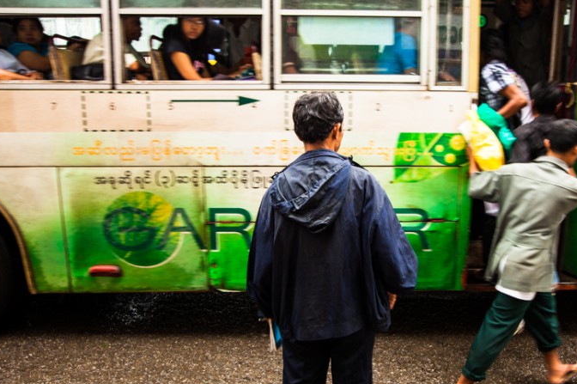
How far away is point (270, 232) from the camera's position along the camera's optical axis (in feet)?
8.04

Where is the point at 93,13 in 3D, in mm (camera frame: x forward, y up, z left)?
(4300, 1140, 1242)

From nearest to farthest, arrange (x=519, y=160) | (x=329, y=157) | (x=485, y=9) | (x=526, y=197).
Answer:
1. (x=329, y=157)
2. (x=526, y=197)
3. (x=519, y=160)
4. (x=485, y=9)

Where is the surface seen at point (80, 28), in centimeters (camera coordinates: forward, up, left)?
(435, 105, 134)

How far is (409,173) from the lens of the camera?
4280 mm

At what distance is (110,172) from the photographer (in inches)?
172

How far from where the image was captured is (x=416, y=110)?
4.24 m

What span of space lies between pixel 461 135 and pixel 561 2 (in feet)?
4.82

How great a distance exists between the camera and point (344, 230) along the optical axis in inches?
93.3

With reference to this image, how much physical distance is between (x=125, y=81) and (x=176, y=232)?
3.40ft

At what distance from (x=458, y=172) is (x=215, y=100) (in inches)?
65.5

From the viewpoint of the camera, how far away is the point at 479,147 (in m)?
4.06

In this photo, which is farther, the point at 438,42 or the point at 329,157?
the point at 438,42

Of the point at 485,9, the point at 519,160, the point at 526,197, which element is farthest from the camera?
the point at 485,9

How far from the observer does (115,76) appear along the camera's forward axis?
14.2 ft

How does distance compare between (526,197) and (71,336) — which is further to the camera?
(71,336)

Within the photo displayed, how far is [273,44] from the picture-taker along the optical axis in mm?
4264

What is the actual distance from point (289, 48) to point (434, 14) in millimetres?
960

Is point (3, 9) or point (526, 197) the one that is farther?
point (3, 9)

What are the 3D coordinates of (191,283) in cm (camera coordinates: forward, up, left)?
(449, -62, 65)

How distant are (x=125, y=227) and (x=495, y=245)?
238 cm

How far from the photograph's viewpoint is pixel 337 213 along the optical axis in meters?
2.34

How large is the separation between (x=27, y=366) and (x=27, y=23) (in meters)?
2.22
